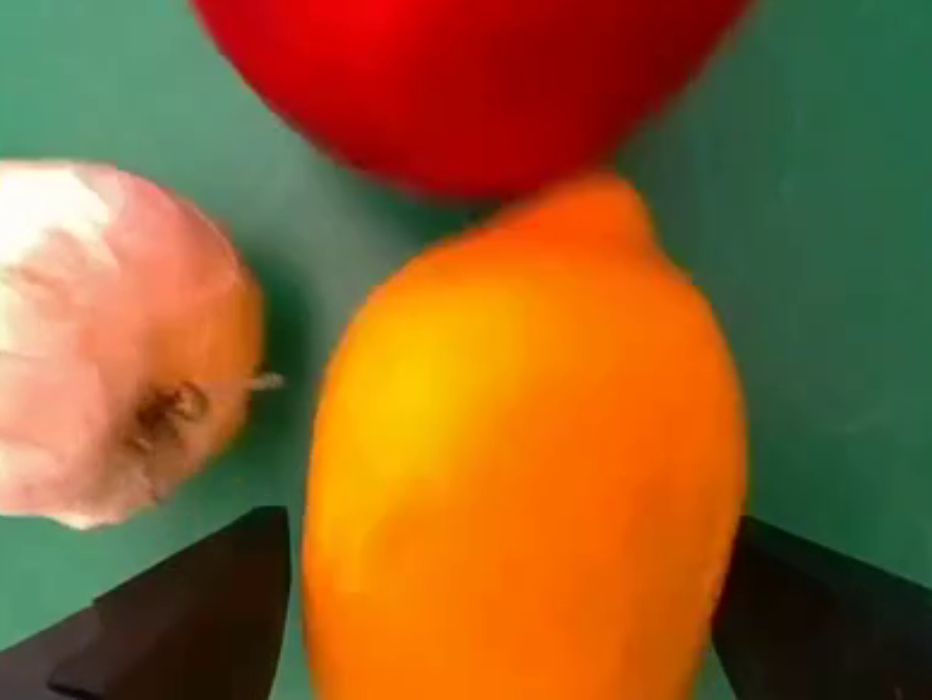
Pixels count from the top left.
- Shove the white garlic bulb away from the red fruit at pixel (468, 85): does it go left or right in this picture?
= left
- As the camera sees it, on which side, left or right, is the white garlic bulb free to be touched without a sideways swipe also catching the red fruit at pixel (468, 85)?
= left
